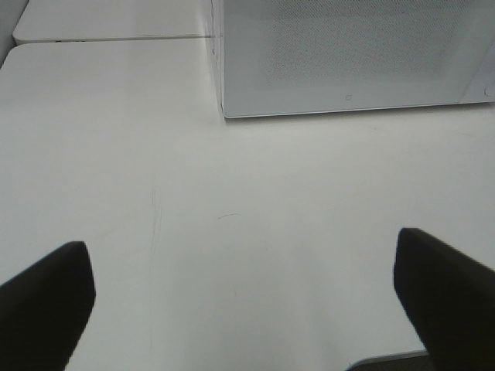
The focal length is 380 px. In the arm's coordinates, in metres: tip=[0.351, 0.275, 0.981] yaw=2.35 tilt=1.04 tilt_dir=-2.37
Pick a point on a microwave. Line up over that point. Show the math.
Microwave: at (348, 55)
Going straight down, the gripper lands: below the image
Gap right in the image ≈ 0.138 m
Gap up in the image ≈ 0.369 m
Image right, in the arm's axes = (cos(yaw), sin(yaw)) = (cos(2.35), sin(2.35)) = (-0.703, 0.711)
Image up, in the arm's axes = (-sin(yaw), cos(yaw)) = (-0.711, -0.703)
Move = gap right × image right + gap up × image up = 0.138 × (-0.703, 0.711) + 0.369 × (-0.711, -0.703) = (-0.359, -0.161) m
New position = tip + move = (0.351, 0.275) + (-0.359, -0.161) = (-0.008, 0.114) m
Length of the move = √((-0.359)² + (-0.161)²) = 0.393 m
Lined up before the move (within 0.02 m)? 0.393 ≥ 0.02, so no
